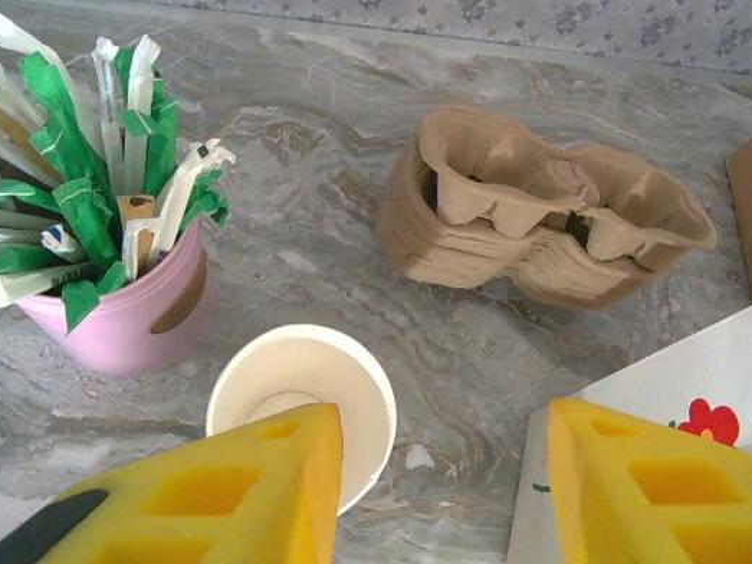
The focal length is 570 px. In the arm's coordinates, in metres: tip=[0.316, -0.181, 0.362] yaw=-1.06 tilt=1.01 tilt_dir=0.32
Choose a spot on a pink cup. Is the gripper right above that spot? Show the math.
Pink cup: at (111, 307)
Spot straight below the gripper: (294, 519)
Offset right in the image ≈ -0.110 m
Offset up in the image ≈ 0.086 m
Image right, in the arm's axes = (cos(yaw), sin(yaw)) = (cos(-1.06), sin(-1.06)) = (0.489, -0.872)
Image up, in the arm's axes = (-sin(yaw), cos(yaw)) = (0.872, 0.489)
Move = offset right × image right + offset up × image up = -0.110 × (0.489, -0.872) + 0.086 × (0.872, 0.489) = (0.021, 0.138) m
Goal = tip + move = (0.316, -0.181) + (0.021, 0.138) = (0.337, -0.043) m
Distance to move = √(0.021² + 0.138²) = 0.140 m
Lined up (within 0.02 m)? 0.140 ≥ 0.02, so no
